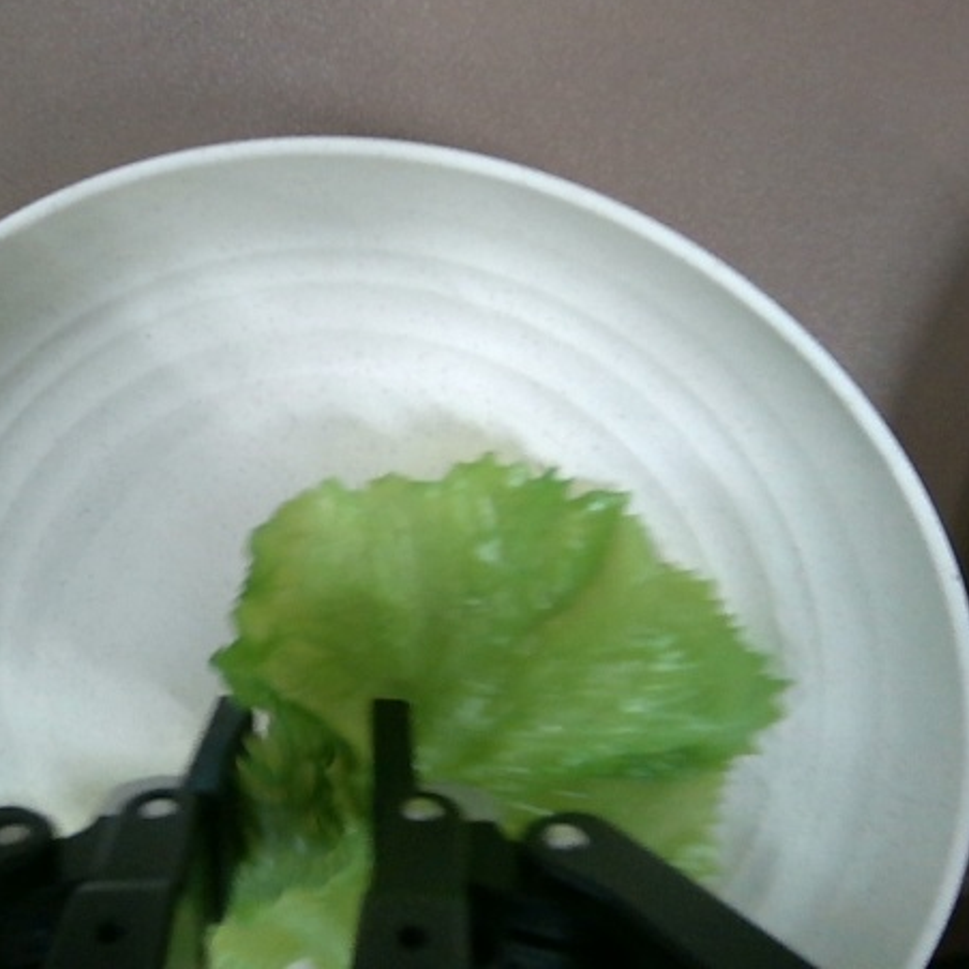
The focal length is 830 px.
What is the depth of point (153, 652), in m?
0.170
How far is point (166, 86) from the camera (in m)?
0.152
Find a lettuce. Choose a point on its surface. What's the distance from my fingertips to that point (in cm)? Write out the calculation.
Where the fingertips would meet: pixel (310, 777), depth ≈ 16.4 cm
Lettuce: pixel (577, 674), depth ≈ 14.2 cm
Ahead = object depth − fingertip depth = 14.2 − 16.4 = -2.2 cm
Right of the fingertips ≈ 4.7 cm
Down from the fingertips ≈ -2.6 cm
Distance = √(ahead² + right² + down²) = √((-2.2)² + 4.7² + (-2.6)²) = 5.8 cm
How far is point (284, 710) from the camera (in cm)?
14.3
